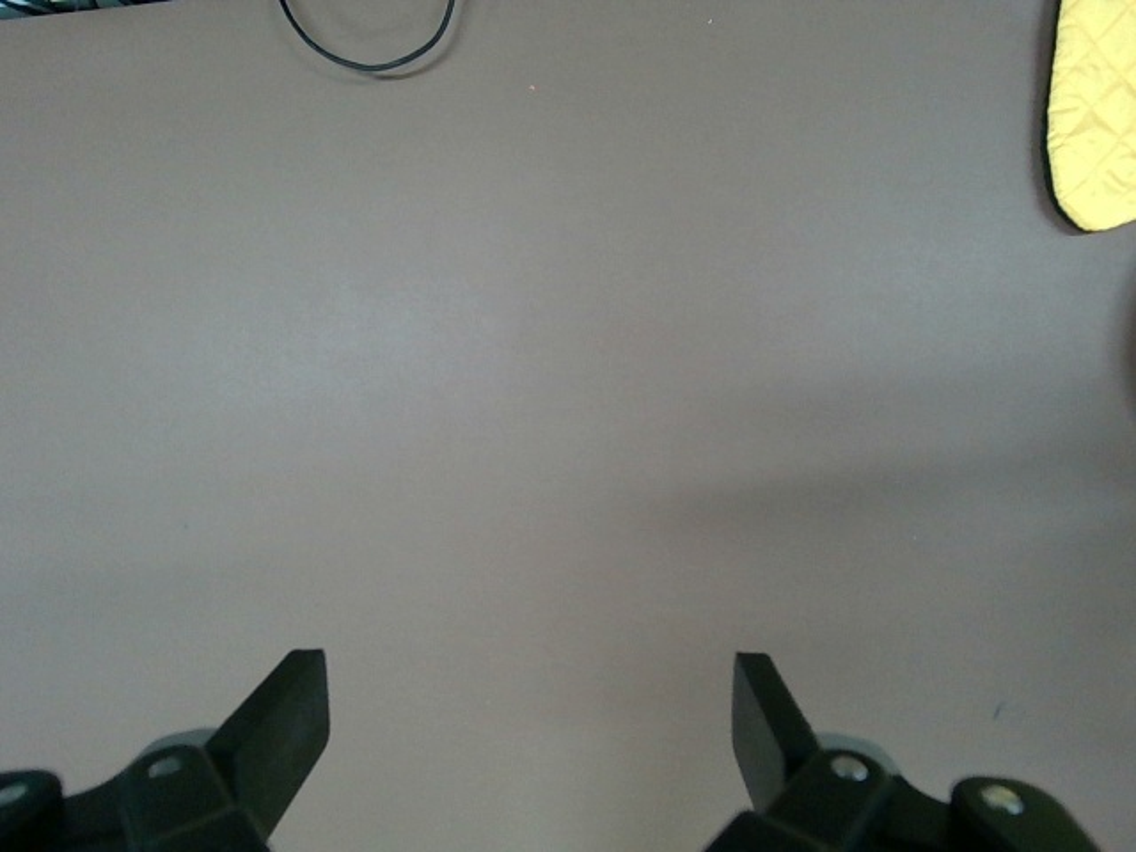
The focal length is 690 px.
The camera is 0.596 metres above the table.
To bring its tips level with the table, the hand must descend 0.439 metres.
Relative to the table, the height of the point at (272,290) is 0.000 metres.
